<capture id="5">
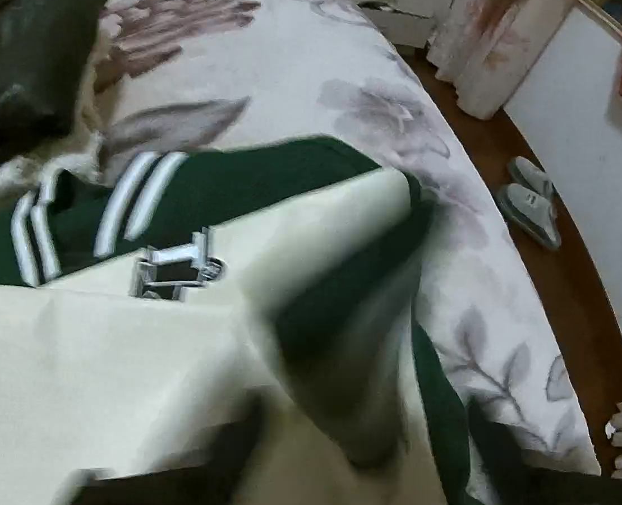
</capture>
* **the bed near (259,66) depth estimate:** 38 centimetres.
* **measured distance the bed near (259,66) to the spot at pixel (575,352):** 102 centimetres.
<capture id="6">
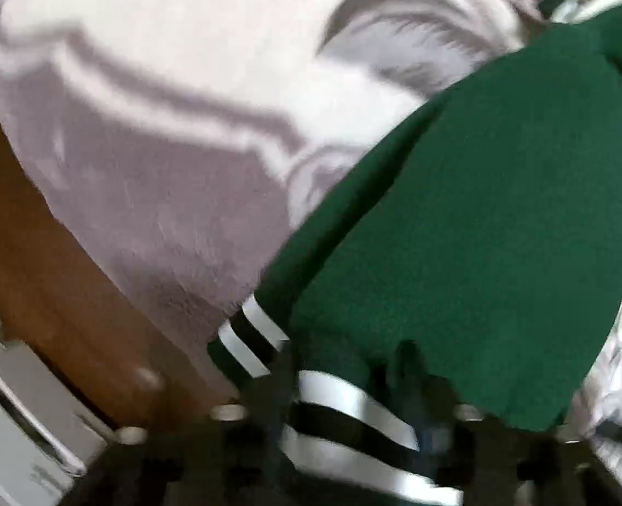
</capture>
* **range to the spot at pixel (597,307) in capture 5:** 79 centimetres.
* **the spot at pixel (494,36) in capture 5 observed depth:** 88 centimetres.
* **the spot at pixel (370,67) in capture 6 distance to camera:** 19 centimetres.
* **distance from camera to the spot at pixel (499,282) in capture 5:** 27 centimetres.
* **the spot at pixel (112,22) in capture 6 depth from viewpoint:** 16 centimetres.
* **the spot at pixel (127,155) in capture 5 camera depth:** 29 centimetres.
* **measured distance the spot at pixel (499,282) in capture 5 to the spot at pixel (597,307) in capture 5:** 89 centimetres.
